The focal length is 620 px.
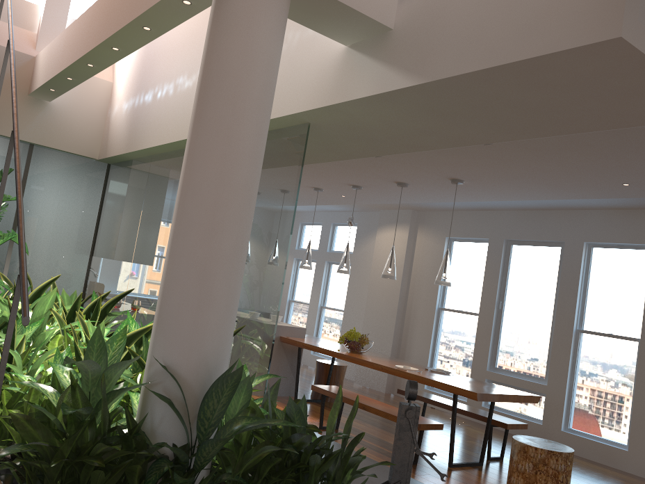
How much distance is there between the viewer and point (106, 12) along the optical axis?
4117mm

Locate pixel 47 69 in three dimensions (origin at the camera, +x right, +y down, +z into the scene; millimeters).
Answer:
(-2401, -1503, 5333)

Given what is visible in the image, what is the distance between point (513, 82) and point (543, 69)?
181mm

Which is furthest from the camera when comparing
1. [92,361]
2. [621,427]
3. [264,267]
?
[621,427]

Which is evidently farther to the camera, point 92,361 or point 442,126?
point 442,126

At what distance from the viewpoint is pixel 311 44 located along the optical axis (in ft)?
11.3

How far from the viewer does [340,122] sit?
3.49 meters

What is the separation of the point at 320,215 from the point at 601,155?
23.6 feet

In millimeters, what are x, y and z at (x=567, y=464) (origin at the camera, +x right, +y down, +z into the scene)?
(1859, 1690, 4726)

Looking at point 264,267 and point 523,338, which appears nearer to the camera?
point 264,267

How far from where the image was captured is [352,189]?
23.5ft

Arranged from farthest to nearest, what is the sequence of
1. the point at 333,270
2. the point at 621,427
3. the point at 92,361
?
the point at 333,270
the point at 621,427
the point at 92,361

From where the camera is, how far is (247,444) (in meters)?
2.73

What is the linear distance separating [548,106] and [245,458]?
6.48 feet

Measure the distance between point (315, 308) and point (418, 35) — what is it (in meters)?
8.30

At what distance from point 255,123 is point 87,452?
1.38 metres

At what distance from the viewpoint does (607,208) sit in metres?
6.83

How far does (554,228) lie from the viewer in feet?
24.3

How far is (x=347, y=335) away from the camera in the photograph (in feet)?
21.9

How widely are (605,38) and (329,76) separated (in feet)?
5.01

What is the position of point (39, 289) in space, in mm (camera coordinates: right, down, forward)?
(-2203, 370, 4773)

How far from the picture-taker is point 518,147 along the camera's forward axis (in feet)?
14.3

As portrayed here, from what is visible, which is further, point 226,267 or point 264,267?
point 264,267
